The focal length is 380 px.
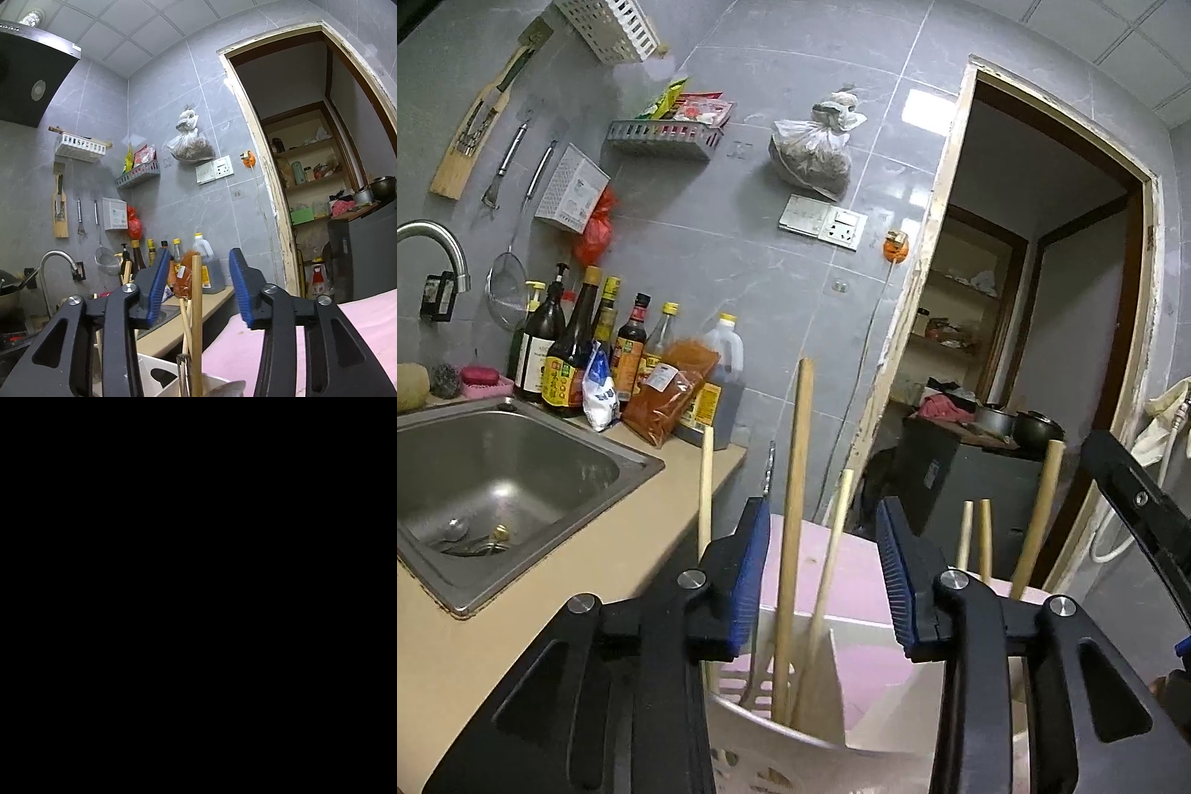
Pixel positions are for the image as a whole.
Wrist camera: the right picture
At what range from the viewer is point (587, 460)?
51.5 centimetres

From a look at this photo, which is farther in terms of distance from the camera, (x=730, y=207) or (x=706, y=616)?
(x=730, y=207)

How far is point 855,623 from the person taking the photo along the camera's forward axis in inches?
5.77

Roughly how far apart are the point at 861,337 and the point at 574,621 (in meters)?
0.734

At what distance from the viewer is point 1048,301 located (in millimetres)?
1547

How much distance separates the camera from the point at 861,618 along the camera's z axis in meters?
0.310

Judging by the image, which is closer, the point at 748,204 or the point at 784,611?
the point at 784,611

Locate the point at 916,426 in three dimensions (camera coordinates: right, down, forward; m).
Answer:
(0.507, 0.122, 1.504)

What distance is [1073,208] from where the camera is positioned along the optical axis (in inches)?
52.50

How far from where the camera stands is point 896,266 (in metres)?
0.731

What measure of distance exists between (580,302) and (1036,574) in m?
1.350

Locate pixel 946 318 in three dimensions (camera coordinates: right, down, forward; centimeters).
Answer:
(87.3, -46.0, 201.9)

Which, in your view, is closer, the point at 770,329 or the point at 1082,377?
the point at 770,329

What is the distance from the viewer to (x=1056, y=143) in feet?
3.422

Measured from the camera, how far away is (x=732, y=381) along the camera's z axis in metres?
0.681

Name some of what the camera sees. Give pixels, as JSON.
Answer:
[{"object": "white plastic holder", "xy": [779, 754]}, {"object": "long wooden utensil handle", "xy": [792, 511]}]

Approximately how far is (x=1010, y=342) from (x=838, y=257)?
5.111ft

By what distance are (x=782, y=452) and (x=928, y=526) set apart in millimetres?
667
